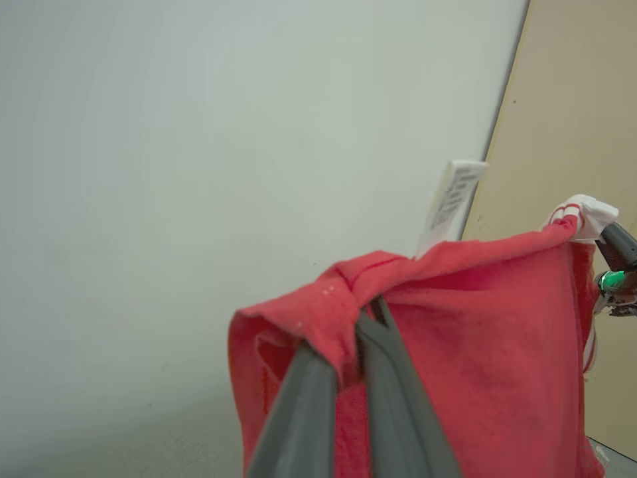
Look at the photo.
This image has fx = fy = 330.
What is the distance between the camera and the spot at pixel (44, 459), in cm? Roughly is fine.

It's about 56 cm away.

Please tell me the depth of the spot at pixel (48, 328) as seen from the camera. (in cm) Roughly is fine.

The depth is 50 cm.

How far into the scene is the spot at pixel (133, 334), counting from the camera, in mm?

The depth is 569 mm.

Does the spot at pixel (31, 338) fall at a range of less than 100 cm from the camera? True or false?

True.

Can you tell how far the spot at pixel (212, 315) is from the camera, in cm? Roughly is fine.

Roughly 60 cm.

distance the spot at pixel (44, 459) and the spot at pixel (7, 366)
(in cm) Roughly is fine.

It's about 20 cm.

